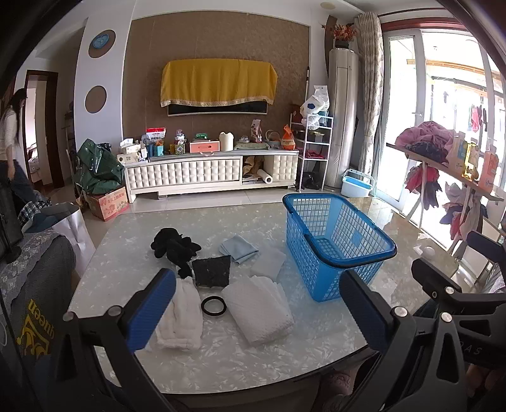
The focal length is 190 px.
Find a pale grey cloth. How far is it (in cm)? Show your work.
Pixel: (269, 262)
Opposite edges: (257, 258), (280, 269)
Span in the image = √((280 - 257)² + (269 - 258)²) = 25 px
True span ≈ 5.8 cm
Distance = focal length × true span / span in the image = 190 × 5.8 / 25 = 44.1 cm
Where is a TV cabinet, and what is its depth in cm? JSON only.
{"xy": [209, 173], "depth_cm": 168.5}
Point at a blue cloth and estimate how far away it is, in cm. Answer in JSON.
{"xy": [238, 249], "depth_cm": 47.6}
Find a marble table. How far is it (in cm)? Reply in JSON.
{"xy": [221, 358], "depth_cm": 23.5}
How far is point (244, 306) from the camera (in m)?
0.316
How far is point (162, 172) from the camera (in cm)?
154.5
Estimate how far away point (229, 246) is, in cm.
48.5
